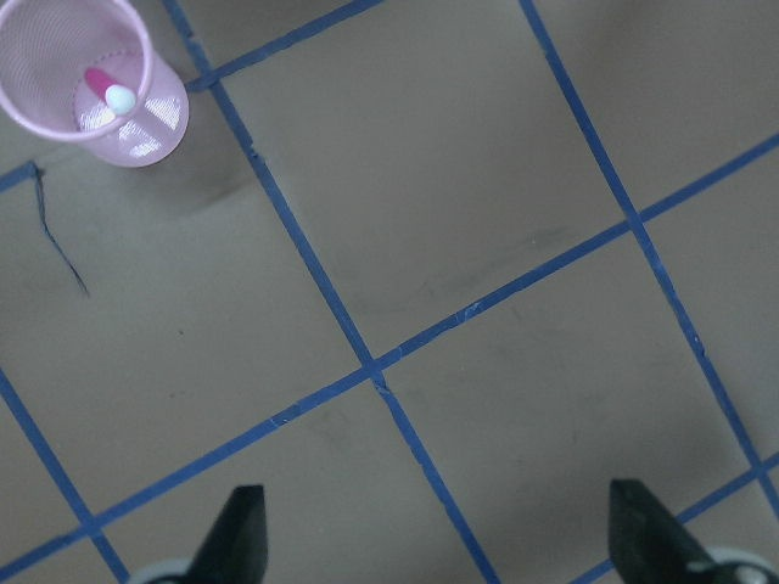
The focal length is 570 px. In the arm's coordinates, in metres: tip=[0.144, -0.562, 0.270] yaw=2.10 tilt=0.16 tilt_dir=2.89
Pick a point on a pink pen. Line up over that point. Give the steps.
Pink pen: at (117, 96)
Spot straight below the gripper: (368, 369)
Gap right in the picture: about -0.136 m
Gap up in the picture: about 0.165 m
Picture right, in the arm's axes = (cos(yaw), sin(yaw)) = (cos(2.10), sin(2.10)) = (-0.505, 0.863)
Picture up, in the arm's axes = (-sin(yaw), cos(yaw)) = (-0.863, -0.505)
Move = gap right * picture right + gap up * picture up = -0.136 * (-0.505, 0.863) + 0.165 * (-0.863, -0.505) = (-0.074, -0.201) m
Goal = tip + move = (0.144, -0.562) + (-0.074, -0.201) = (0.070, -0.763) m
Distance to move = sqrt((-0.074)^2 + (-0.201)^2) = 0.214 m
Already lined up (within 0.02 m)? 0.214 >= 0.02, so no
